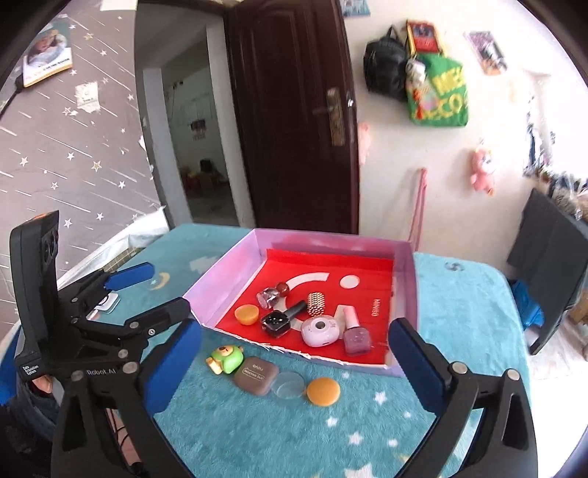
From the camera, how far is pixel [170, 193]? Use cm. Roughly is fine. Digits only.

208

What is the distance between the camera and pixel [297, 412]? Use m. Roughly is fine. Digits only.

0.21

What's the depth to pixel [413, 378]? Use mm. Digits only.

72

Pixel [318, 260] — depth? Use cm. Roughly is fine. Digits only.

42

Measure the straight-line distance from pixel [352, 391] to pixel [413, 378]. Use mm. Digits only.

183

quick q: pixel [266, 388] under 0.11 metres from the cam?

No.

